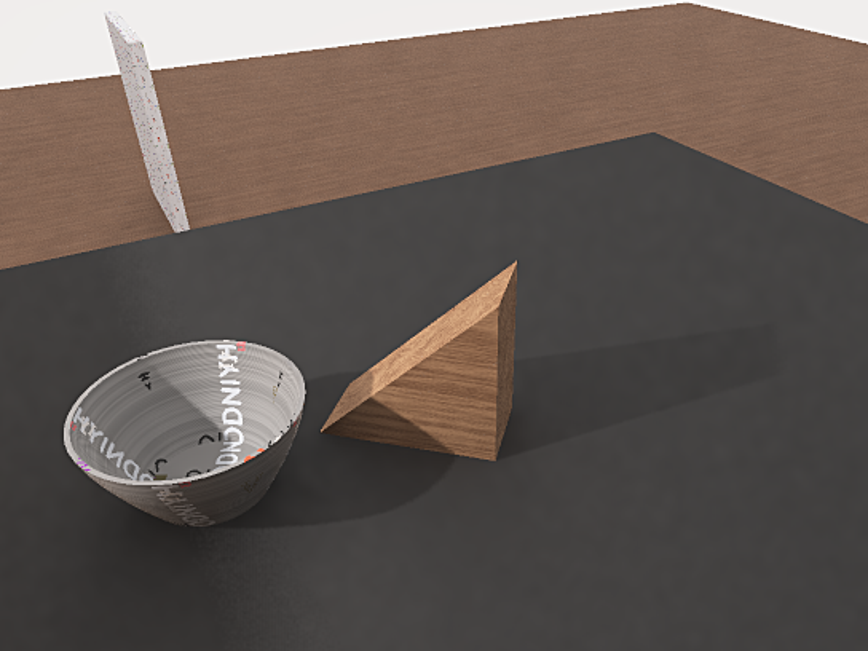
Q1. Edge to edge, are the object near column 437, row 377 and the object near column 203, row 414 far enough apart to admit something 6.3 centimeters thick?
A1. no

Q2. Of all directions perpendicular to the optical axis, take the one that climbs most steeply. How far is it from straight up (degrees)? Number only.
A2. 32

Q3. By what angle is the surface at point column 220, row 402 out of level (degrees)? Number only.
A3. 62

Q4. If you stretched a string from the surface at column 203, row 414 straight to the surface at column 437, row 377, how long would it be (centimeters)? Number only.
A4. 15.9

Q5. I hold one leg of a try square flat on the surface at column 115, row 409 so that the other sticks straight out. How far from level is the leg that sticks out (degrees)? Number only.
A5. 22

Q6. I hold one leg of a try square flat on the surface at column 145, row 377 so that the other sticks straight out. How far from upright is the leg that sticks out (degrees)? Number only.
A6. 71

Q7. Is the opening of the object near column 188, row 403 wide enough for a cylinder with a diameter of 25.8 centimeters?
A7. no

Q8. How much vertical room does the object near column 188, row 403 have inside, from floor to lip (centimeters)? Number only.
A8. 5.8

